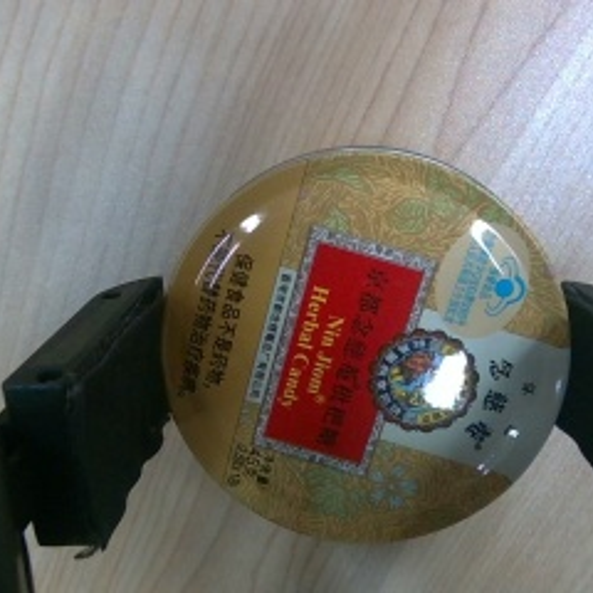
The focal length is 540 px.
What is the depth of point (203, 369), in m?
0.089
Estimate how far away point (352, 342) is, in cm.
8.5
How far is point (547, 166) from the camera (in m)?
0.110
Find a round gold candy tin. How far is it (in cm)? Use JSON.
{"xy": [369, 354], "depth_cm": 8.5}
